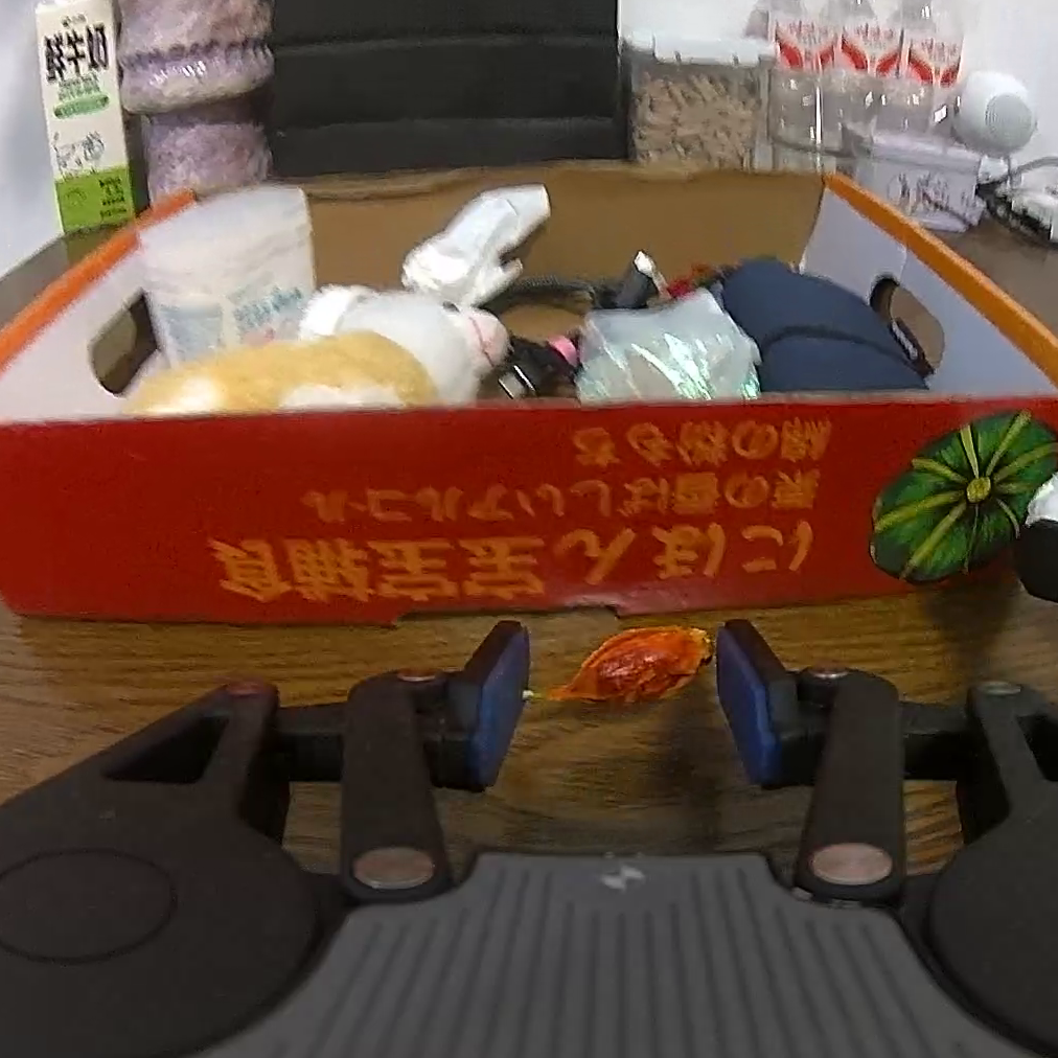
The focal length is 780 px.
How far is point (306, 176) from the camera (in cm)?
52.5
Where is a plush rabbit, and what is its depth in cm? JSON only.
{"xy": [338, 361], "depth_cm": 20.1}
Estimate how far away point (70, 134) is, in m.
0.48
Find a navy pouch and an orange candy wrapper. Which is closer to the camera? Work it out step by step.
Navy pouch: at (821, 330), depth ≈ 25.2 cm
Orange candy wrapper: at (634, 665), depth ≈ 17.9 cm
Depths: 17.9 < 25.2
Answer: orange candy wrapper
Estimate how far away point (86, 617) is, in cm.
18.7
